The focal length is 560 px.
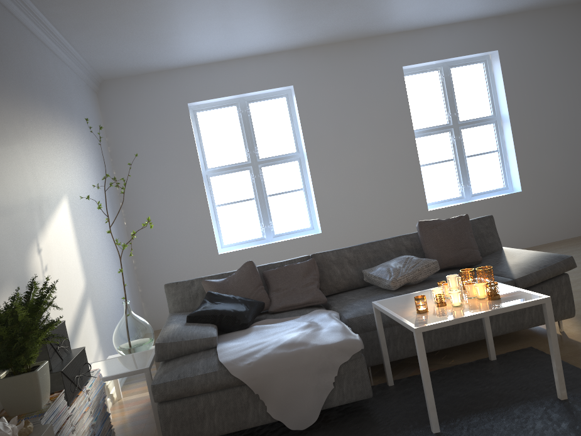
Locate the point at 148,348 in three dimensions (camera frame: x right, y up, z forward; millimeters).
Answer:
(-958, -880, 3750)

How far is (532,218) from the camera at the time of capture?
22.2 feet

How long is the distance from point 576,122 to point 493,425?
5446 mm

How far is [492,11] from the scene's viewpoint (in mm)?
6362

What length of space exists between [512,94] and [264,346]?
516 centimetres

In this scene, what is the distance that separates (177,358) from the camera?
305 cm

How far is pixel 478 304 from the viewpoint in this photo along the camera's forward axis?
2.70 meters

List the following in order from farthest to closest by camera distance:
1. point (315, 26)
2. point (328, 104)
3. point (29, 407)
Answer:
point (328, 104) > point (315, 26) > point (29, 407)

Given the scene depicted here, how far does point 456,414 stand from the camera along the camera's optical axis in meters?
2.67

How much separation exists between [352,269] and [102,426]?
6.67 ft

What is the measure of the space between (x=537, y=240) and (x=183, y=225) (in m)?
4.25

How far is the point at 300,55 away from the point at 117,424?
14.5ft

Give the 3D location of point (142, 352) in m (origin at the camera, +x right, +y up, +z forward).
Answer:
(-0.92, -0.84, 3.48)

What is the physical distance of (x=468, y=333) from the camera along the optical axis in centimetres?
340

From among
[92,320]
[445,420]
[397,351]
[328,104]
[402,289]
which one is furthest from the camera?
[328,104]

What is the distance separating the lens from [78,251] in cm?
399

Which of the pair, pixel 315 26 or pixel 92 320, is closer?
pixel 92 320

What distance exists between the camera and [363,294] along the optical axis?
382 centimetres

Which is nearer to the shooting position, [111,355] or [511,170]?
[111,355]

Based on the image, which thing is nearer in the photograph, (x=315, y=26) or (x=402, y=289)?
(x=402, y=289)

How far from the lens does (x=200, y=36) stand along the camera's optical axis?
17.0 feet

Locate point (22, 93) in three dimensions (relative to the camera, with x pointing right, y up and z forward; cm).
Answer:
(-166, 77, 348)

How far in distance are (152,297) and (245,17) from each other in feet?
10.3
